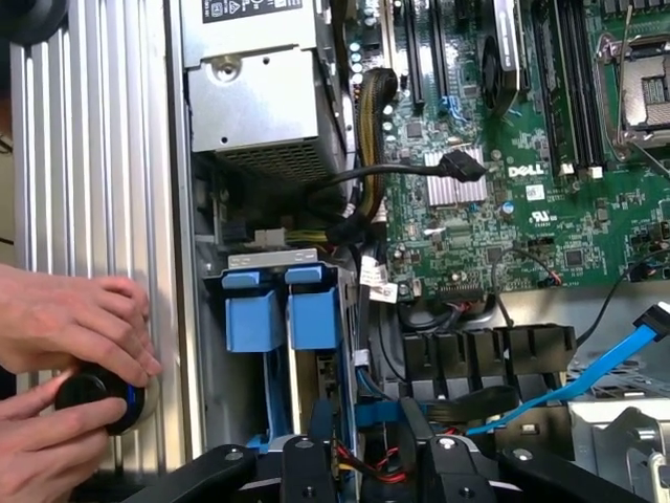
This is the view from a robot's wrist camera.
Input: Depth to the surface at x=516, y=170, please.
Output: 322 millimeters
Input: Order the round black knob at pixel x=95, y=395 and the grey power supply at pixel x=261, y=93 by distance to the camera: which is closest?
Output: The grey power supply
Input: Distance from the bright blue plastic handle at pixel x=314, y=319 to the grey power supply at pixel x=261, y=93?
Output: 111 millimeters
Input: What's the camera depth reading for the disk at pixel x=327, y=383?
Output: 198 millimeters
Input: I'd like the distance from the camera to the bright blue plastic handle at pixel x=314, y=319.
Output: 196 millimeters
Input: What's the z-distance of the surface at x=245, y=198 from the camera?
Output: 239 millimeters
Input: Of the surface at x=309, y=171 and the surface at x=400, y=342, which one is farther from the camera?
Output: The surface at x=400, y=342
